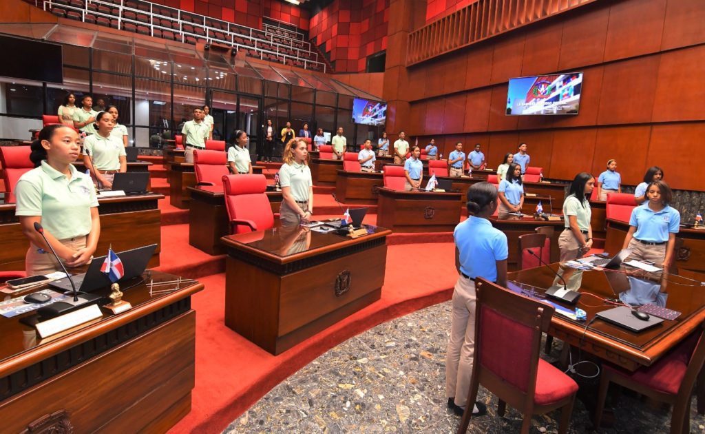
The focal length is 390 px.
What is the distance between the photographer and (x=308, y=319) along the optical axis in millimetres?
2594

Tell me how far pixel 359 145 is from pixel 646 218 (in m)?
10.5

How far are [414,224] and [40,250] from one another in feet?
15.0

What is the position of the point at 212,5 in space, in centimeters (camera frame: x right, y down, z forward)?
(-570, -859, 1575)

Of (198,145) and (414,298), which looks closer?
(414,298)

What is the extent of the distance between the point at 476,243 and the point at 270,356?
141cm

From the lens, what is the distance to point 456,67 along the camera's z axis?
11156 millimetres

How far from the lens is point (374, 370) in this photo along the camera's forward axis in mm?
2561

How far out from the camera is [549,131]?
28.2 feet

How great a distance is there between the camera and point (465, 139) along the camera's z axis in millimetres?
11055

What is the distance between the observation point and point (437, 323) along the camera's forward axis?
3.38 metres

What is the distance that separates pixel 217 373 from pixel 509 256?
12.0 feet

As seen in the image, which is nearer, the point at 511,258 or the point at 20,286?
the point at 20,286

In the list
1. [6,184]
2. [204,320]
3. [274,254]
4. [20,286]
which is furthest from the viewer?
[6,184]

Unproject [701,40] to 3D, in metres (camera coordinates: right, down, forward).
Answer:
(5.52, -2.80, 6.13)

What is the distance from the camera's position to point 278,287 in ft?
7.59

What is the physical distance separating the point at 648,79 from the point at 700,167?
179 centimetres

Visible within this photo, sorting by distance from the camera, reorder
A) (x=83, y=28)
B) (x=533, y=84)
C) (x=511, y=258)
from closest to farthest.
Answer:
1. (x=511, y=258)
2. (x=533, y=84)
3. (x=83, y=28)

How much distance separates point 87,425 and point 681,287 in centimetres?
327

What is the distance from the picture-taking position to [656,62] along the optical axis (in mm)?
6719

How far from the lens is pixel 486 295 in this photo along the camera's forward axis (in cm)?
173

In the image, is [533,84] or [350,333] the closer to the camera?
[350,333]

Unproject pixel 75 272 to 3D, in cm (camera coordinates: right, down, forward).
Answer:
(-126, 25, 175)
